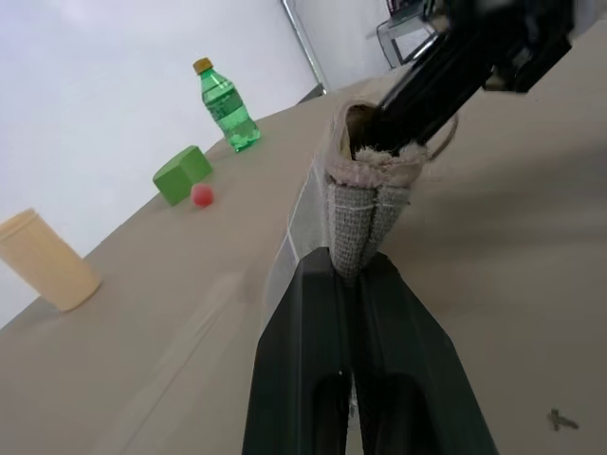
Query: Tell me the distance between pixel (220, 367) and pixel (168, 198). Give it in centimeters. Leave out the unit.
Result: 43.6
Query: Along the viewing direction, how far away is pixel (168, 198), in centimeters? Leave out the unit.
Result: 61.3
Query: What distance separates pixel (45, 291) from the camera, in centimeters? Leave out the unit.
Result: 43.2
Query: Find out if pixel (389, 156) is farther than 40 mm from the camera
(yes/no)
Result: Yes
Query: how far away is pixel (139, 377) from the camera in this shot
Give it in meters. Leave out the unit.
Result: 0.265
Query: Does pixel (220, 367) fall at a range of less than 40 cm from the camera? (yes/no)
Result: Yes
